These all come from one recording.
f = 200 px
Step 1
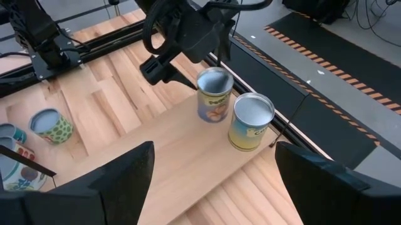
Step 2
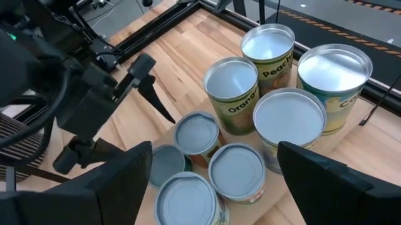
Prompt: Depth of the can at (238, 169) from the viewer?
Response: 23.8 cm

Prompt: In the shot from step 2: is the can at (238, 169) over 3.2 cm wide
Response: yes

